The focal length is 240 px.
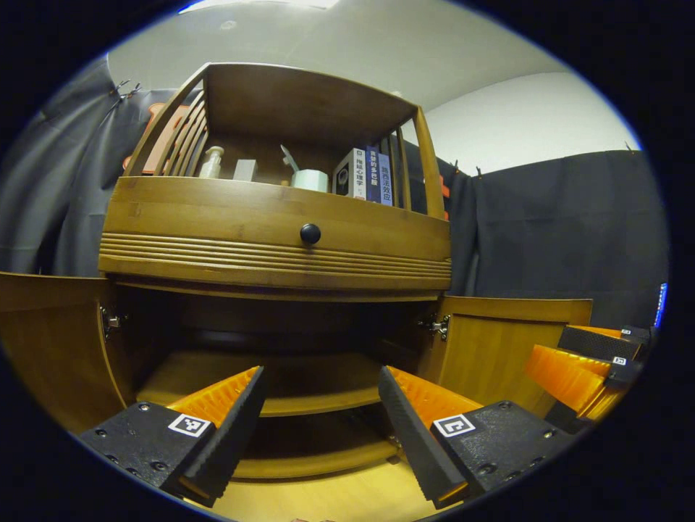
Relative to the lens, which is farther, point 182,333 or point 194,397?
point 182,333

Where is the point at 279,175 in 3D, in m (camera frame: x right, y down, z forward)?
(-0.194, -0.285, 0.618)

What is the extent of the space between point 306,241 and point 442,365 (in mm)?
308

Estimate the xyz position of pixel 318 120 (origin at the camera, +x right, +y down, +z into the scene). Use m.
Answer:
(-0.069, -0.452, 0.543)

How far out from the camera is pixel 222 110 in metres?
0.45

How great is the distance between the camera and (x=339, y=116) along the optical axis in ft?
1.72

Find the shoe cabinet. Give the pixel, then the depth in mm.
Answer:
(274, 239), 255 mm

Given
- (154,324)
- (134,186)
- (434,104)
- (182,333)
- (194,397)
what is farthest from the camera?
(434,104)

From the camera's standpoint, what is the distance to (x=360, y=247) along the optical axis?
0.30 metres

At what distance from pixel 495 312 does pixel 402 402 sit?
0.24 meters

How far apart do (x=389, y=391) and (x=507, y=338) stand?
22.8 centimetres

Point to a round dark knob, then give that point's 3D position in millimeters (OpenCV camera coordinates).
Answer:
(310, 233), at (-43, -36, 262)

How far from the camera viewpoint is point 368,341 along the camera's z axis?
55.7cm

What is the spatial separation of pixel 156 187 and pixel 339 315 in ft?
1.80

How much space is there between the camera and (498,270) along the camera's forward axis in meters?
0.88

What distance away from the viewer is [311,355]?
0.53 m

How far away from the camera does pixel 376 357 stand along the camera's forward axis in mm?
512

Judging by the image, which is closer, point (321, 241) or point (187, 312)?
point (321, 241)

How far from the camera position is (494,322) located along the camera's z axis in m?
0.26
